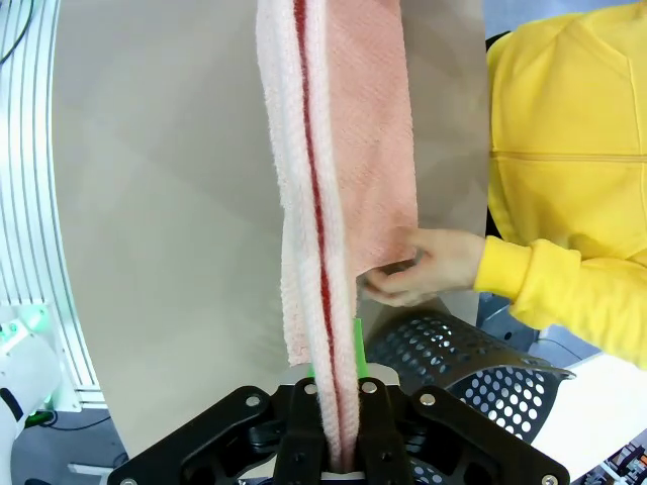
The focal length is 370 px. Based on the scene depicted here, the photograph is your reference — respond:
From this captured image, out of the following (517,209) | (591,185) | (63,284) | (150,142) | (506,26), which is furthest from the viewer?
(506,26)

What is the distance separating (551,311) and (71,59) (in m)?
0.651

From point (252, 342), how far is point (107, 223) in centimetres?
24.8

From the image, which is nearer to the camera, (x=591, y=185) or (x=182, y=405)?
(x=591, y=185)

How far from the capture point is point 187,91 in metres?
0.386

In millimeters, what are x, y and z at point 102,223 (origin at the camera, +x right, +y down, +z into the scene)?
(-280, -33, 401)

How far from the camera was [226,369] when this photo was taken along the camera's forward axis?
486mm

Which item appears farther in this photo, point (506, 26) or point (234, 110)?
point (506, 26)

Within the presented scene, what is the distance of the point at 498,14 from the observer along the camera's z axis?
1.297m

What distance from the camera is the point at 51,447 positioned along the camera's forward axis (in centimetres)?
140.4

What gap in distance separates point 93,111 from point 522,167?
1.847 ft

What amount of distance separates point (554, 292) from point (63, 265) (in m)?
0.729

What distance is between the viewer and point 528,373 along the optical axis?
0.433 metres

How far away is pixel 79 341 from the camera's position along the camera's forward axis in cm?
56.0

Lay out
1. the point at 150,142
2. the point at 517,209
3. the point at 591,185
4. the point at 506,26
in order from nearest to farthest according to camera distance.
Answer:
the point at 591,185, the point at 150,142, the point at 517,209, the point at 506,26

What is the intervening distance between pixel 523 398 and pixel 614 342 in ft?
0.548

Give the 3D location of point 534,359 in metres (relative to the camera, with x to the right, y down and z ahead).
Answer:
(0.226, 0.118, 0.339)

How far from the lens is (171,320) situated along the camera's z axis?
1.481 feet

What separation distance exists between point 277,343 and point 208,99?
330 mm

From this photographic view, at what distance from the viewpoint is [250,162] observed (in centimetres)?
42.5

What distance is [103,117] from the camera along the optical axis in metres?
0.369

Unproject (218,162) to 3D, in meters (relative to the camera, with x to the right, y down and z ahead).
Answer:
(-0.127, -0.105, 0.416)

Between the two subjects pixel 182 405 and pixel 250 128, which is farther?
pixel 182 405
